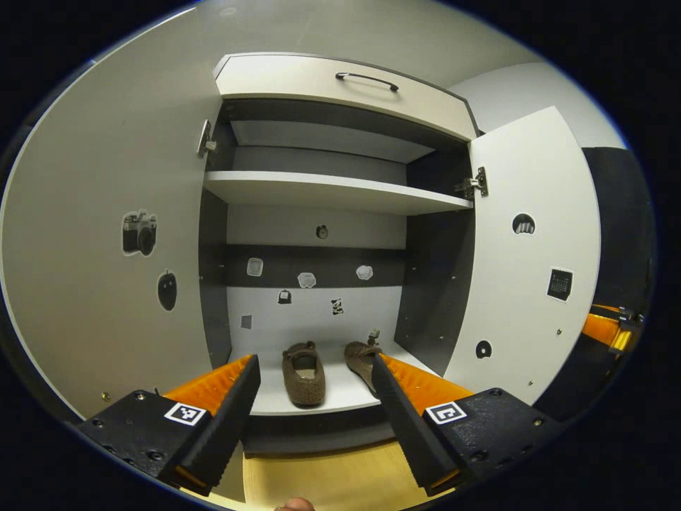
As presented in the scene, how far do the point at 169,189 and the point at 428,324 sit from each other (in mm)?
603

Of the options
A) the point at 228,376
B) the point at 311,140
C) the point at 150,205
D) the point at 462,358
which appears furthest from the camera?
the point at 311,140

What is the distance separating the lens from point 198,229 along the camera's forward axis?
27.7 cm

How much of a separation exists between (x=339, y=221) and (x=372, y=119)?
0.318m

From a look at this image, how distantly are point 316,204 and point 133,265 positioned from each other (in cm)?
41.1

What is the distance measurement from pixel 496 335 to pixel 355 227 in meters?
0.458

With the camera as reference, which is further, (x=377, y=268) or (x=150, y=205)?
(x=377, y=268)

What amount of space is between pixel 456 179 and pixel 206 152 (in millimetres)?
480

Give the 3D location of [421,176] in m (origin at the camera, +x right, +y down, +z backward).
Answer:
(0.223, -0.242, -0.557)

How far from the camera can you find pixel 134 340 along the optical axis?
0.107m

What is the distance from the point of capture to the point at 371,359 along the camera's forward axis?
46.6cm

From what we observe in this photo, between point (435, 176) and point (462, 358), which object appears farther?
point (435, 176)

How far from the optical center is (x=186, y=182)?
0.210 meters

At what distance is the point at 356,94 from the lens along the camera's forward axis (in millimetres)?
296

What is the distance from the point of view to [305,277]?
0.589 m

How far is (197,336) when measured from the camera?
253 millimetres

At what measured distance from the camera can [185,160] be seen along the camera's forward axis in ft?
0.637

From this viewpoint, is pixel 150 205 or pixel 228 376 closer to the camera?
pixel 228 376

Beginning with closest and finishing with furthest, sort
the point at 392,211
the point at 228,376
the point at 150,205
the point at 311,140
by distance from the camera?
the point at 228,376 < the point at 150,205 < the point at 311,140 < the point at 392,211

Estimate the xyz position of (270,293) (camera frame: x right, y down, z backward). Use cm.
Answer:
(-18.2, 11.3, -56.6)

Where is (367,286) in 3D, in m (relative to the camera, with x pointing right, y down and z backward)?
(0.077, 0.100, -0.642)

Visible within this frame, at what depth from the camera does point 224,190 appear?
1.112 ft

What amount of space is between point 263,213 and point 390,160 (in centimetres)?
39.9
